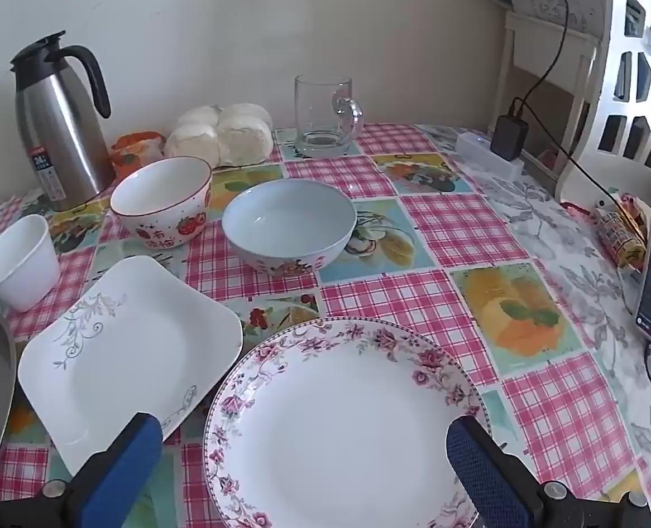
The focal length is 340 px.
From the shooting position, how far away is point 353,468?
0.625 feet

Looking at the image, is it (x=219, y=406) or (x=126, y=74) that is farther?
(x=126, y=74)

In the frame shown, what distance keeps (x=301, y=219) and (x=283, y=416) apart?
185 millimetres

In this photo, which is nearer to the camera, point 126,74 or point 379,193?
point 379,193

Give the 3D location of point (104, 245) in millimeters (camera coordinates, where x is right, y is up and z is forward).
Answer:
(-264, 32, 352)

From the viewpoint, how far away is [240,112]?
1.478 ft

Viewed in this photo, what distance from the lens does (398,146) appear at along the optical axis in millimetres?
527

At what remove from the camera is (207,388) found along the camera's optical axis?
0.20 m

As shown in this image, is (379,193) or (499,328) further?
(379,193)

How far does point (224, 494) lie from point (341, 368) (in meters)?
0.12

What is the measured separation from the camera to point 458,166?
0.50 m

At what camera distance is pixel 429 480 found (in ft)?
0.59

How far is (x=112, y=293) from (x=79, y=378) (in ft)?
0.28

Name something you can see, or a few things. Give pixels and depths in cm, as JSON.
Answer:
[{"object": "counter", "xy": [463, 224], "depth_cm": 38.4}, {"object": "floral plate", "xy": [340, 441], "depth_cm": 20.3}]

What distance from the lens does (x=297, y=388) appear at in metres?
0.23

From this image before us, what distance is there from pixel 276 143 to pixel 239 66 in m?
0.17

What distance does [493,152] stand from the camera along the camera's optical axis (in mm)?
487

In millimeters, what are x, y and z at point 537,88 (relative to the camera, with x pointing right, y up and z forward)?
(465, 404, 580)
